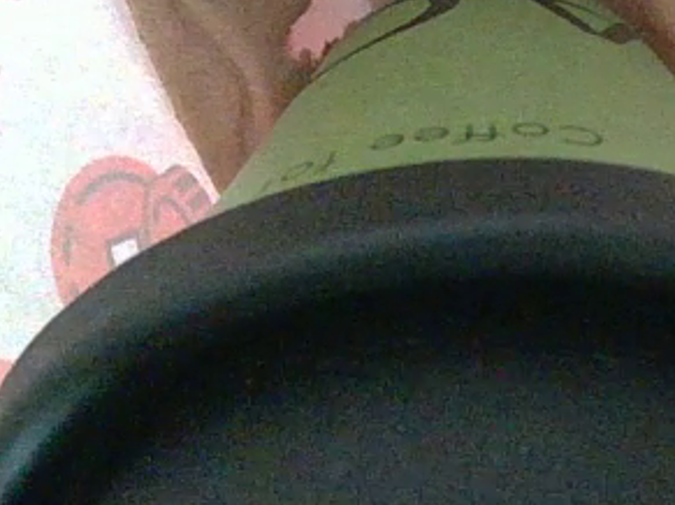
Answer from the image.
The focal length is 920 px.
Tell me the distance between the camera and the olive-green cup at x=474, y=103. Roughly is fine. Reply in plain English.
It's 0.08 metres away.
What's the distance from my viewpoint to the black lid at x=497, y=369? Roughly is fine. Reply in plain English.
It's about 0.06 metres away.
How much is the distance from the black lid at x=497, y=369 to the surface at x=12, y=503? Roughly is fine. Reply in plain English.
I get 0.04 metres.
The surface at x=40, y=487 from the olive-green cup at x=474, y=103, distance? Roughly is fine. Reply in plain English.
That's roughly 0.05 metres.
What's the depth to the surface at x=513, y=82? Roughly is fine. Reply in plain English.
That's 0.09 metres.
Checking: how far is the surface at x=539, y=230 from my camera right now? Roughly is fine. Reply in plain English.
The depth is 0.05 metres.
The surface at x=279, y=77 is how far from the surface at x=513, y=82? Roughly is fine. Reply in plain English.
Close to 0.08 metres.
